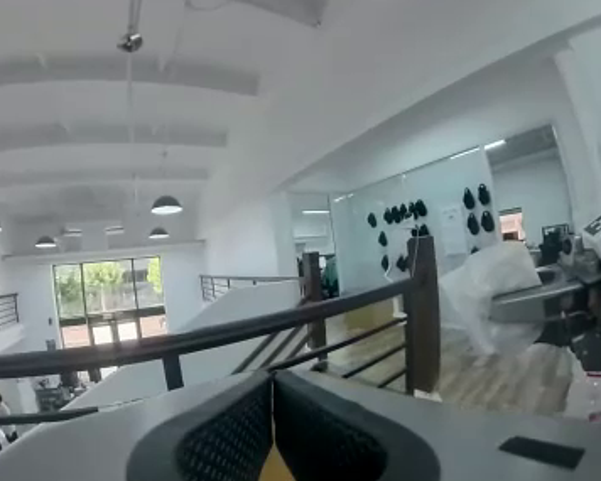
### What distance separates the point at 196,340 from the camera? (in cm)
~85.2 cm

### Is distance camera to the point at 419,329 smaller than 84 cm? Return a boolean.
False

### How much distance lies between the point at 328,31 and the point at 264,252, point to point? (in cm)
~308.3 cm

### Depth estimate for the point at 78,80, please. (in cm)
~205.3 cm

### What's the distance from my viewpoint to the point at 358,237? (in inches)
~182.0 in

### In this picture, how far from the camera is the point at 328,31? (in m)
~2.200 m

